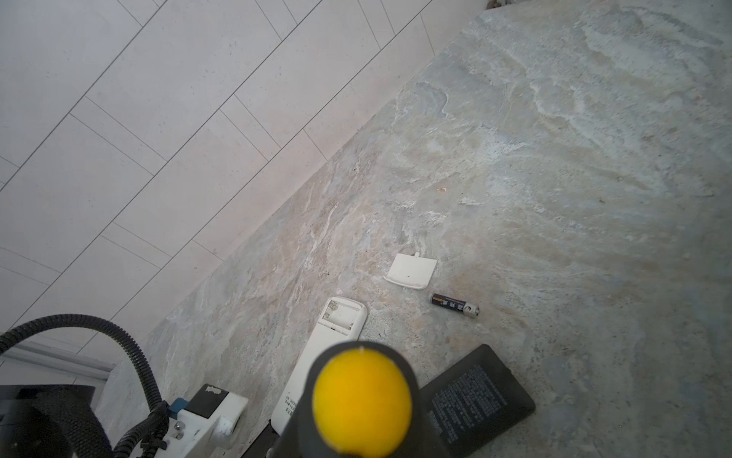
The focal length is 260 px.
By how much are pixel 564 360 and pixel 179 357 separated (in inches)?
21.52

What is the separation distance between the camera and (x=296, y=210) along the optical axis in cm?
51.0

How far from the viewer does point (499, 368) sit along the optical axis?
0.572 ft

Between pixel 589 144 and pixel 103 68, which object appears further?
pixel 103 68

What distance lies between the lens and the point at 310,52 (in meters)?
0.482

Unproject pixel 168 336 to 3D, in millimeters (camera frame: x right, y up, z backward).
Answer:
(-382, -174, -534)

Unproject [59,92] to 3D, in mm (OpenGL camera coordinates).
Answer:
(-450, 225, -396)

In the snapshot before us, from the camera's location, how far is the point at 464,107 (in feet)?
1.227

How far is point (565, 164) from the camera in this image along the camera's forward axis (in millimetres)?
237

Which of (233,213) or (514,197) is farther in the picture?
(233,213)

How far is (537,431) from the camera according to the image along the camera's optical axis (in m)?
0.155

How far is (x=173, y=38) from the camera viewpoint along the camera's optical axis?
1.349 feet

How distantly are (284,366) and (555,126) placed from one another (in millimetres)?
382

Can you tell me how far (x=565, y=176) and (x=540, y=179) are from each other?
1.9 cm

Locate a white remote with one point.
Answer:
(308, 359)

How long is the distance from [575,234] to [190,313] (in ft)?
2.038

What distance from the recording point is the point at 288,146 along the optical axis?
548 mm

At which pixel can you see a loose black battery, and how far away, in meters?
[455, 305], 0.216 meters

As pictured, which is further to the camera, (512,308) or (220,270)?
(220,270)
